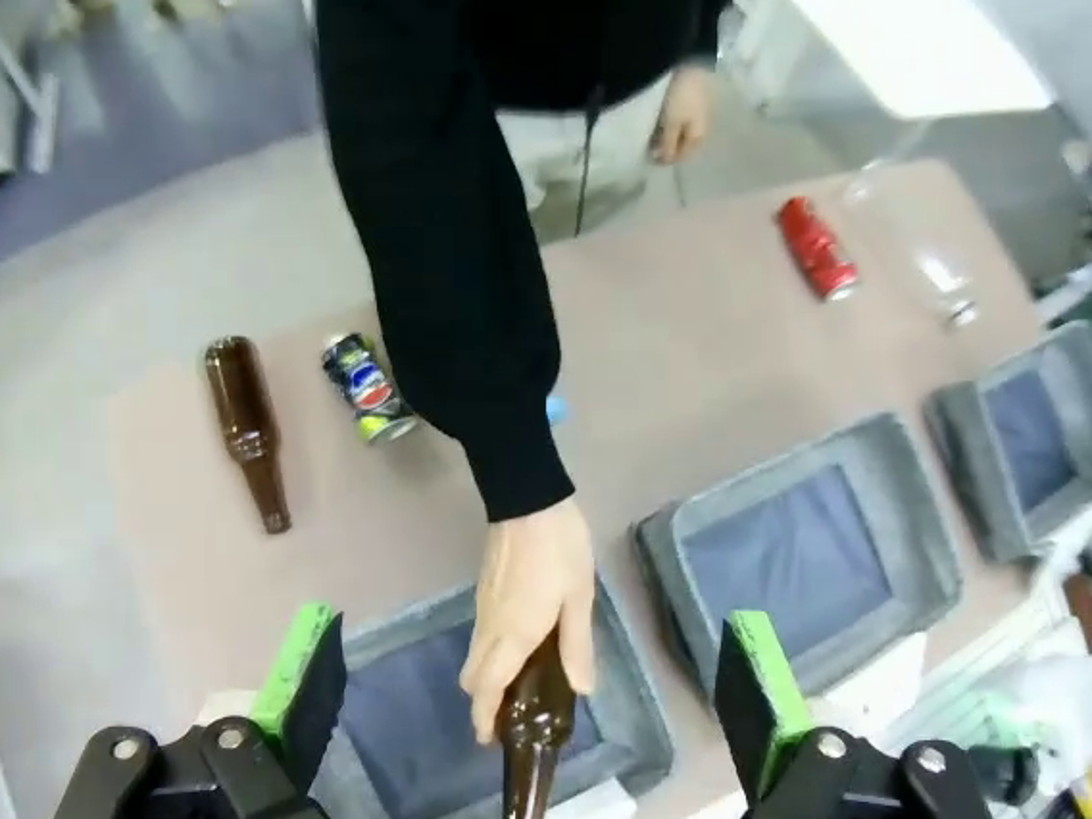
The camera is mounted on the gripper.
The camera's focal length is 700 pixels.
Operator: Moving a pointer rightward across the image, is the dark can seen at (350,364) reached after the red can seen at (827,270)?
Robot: No
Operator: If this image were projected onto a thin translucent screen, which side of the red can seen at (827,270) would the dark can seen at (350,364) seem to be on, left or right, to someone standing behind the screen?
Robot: Right
